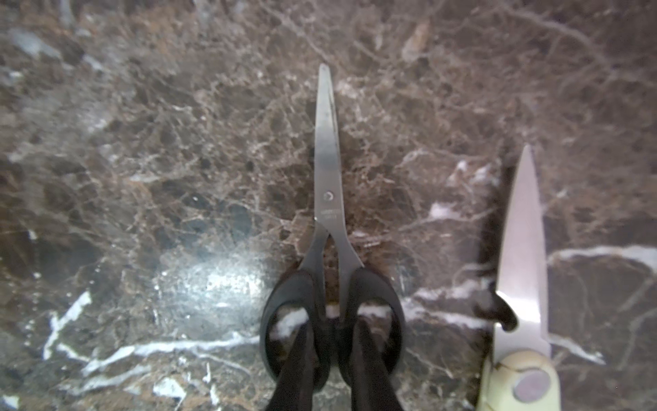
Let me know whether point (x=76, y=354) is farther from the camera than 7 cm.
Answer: yep
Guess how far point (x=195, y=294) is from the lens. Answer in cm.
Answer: 9.4 cm
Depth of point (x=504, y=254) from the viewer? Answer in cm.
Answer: 8.5 cm
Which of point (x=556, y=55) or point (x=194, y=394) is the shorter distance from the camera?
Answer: point (x=556, y=55)
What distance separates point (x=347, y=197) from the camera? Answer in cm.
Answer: 8.7 cm
